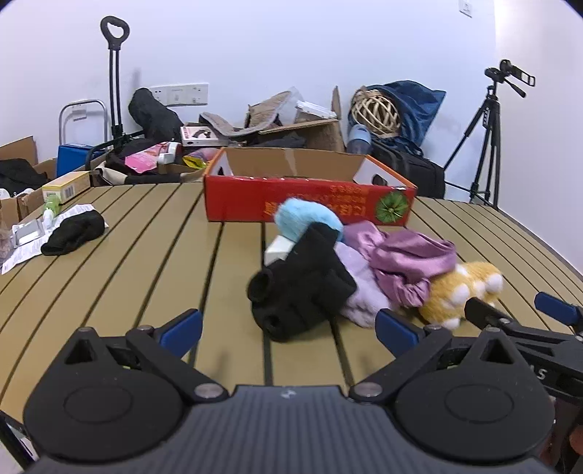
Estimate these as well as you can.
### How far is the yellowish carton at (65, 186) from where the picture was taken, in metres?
It's roughly 0.425 m from the lens.

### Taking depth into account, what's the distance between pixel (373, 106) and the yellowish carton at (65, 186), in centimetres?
Just about 98.8 cm.

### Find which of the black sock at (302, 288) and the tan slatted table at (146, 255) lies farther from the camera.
The tan slatted table, I'd say.

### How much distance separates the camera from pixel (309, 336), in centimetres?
22.1 cm.

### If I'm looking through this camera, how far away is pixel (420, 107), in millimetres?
847 mm.

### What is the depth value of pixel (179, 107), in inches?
Depth: 37.0 in.

